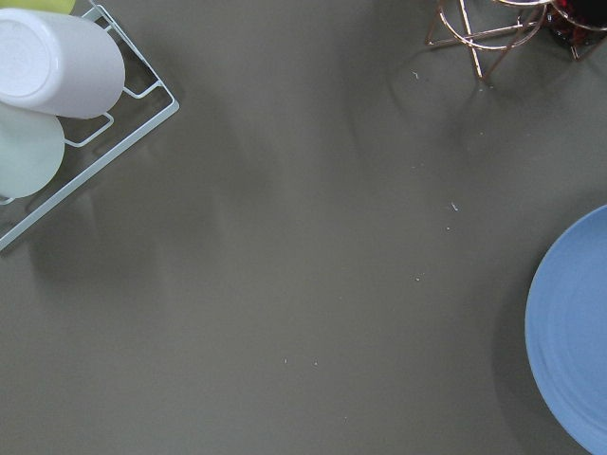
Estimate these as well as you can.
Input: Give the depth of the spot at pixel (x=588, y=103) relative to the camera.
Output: around 15.6 inches
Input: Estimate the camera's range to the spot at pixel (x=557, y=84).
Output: around 15.8 inches
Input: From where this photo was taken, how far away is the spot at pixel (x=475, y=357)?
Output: around 14.9 inches
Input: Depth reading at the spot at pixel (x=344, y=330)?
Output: around 15.3 inches
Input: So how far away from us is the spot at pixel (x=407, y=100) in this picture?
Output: around 16.1 inches
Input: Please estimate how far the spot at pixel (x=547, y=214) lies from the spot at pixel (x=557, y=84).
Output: around 4.7 inches
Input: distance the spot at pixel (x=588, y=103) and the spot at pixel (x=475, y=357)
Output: around 9.8 inches
